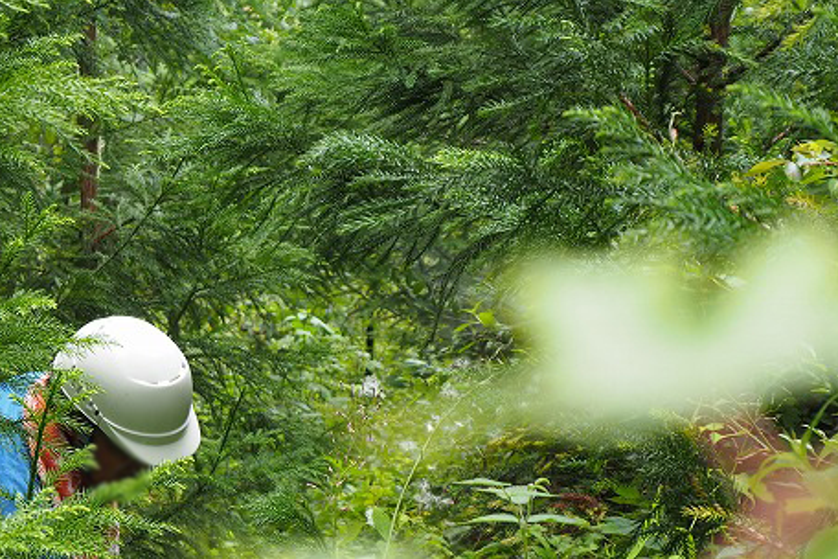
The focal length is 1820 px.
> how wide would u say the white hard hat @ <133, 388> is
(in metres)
0.21
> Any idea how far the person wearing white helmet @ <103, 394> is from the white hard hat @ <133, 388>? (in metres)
0.06
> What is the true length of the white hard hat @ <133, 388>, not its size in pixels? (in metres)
0.31
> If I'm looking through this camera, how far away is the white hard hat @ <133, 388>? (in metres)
3.40
